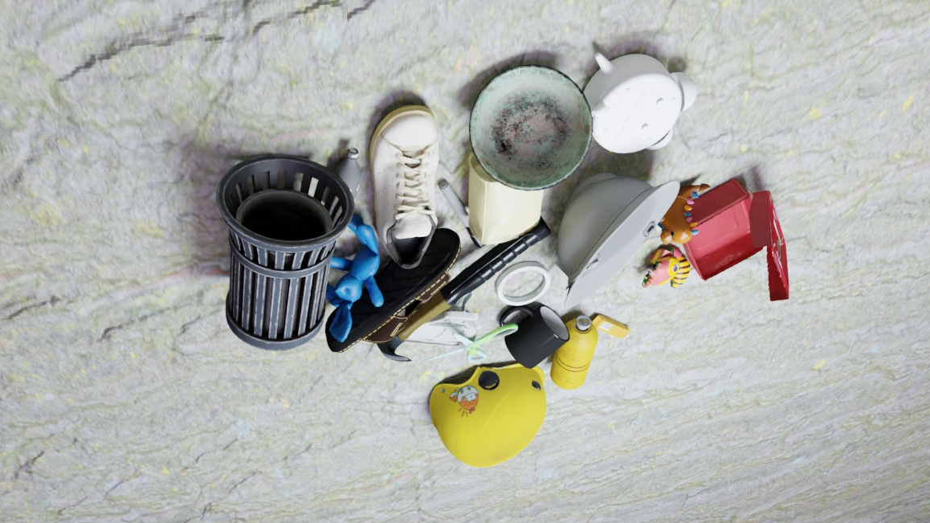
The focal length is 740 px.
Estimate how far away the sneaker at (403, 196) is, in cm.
98.6
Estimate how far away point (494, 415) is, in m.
1.345
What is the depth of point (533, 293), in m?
1.233
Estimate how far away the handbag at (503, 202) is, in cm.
104.5
